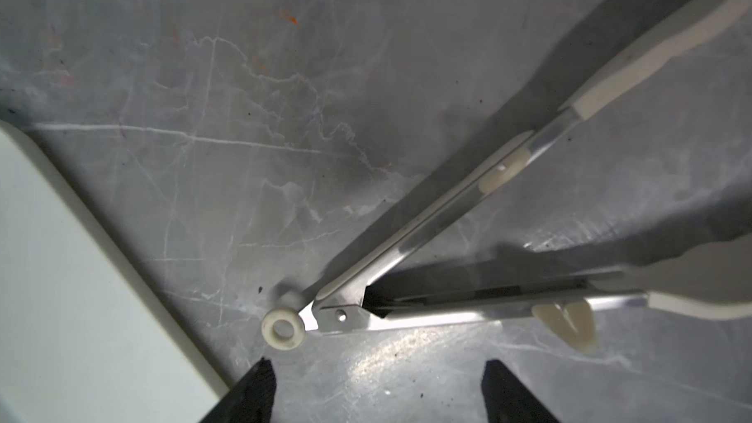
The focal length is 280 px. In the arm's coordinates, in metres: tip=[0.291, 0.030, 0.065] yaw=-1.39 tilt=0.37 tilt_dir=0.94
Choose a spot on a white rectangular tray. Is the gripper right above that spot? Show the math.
White rectangular tray: pixel (47, 276)
Where the gripper would land: (393, 315)
Offset right in the picture: about -0.245 m
Offset up in the picture: about -0.009 m (as if seen from straight overhead; perspective puts the point's pixel above the landing spot)
Picture right, in the arm's axes = (cos(yaw), sin(yaw)) = (cos(-1.39), sin(-1.39)) = (0.180, -0.984)
Picture up, in the arm's axes = (-sin(yaw), cos(yaw)) = (0.984, 0.180)
Move = offset right * picture right + offset up * picture up = -0.245 * (0.180, -0.984) + (-0.009) * (0.984, 0.180) = (-0.053, 0.239) m
Goal = tip + move = (0.291, 0.030) + (-0.053, 0.239) = (0.238, 0.269) m
Length of the move = sqrt((-0.053)^2 + 0.239^2) = 0.245 m
Lined up (within 0.02 m)? 0.245 >= 0.02, so no
